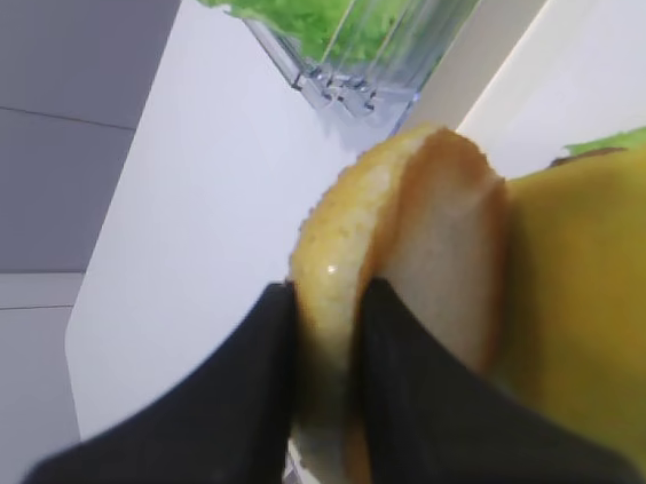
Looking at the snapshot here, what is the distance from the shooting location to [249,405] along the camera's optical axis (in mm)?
72

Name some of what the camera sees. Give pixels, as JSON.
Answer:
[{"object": "cheese", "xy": [595, 309]}, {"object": "top bun", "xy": [414, 306]}, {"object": "lettuce", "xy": [629, 139]}]

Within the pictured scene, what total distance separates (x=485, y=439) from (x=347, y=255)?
0.052 metres

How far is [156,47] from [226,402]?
82.1cm

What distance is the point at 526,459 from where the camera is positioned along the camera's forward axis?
57 millimetres

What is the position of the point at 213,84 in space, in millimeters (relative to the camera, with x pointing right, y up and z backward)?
(-87, 125, -439)

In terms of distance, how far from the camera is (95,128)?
838mm

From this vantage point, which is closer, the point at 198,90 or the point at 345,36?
the point at 345,36

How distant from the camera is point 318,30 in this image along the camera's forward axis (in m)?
0.223

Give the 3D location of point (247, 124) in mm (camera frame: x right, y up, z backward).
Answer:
(-53, 84, -396)

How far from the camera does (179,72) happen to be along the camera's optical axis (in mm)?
491

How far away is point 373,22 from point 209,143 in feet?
0.846

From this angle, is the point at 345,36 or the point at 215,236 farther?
the point at 215,236

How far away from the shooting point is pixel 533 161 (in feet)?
0.720

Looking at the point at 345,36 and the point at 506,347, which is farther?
the point at 345,36

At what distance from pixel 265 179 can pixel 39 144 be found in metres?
0.578

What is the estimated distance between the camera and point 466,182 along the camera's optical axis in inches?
5.70

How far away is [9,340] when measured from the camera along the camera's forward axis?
0.816 meters
